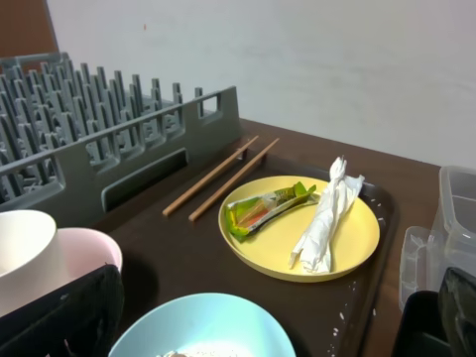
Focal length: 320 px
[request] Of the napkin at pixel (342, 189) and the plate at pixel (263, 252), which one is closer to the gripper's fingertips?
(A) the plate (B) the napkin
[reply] A
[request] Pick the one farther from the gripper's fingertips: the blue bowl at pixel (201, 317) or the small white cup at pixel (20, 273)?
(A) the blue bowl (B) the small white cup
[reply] B
